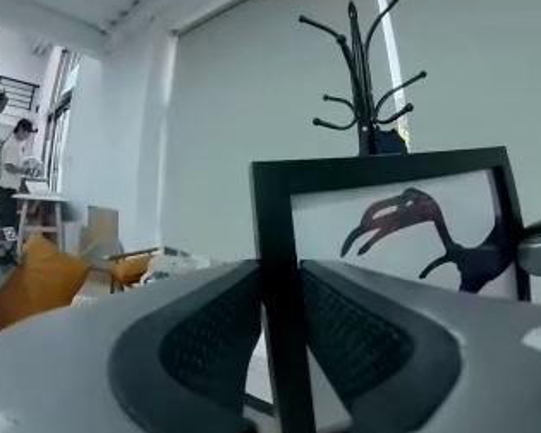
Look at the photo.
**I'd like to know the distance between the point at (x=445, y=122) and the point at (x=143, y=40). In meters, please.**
2.443 meters.

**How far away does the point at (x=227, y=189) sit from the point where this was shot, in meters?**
1.605 meters.

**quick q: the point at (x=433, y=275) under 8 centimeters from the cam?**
No.

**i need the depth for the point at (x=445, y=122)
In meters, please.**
0.894 meters.

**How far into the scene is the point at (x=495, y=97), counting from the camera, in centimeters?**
75.8 centimeters.

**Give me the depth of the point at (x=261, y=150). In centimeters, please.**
143.4 centimeters.

